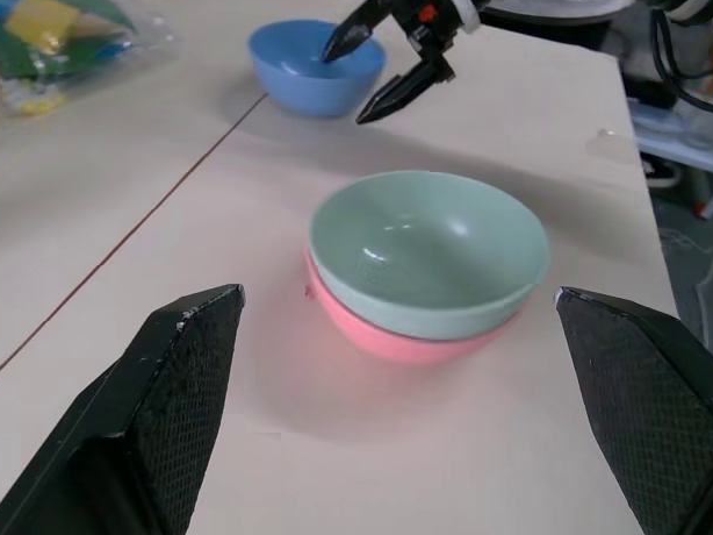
From the camera, how far is the pink bowl at pixel (384,334)? 0.213 meters
i need the depth for the spot at pixel (631,145) 0.463 meters
Is the spot at pixel (451,351) or the spot at pixel (440,280) the nearer one? the spot at pixel (451,351)
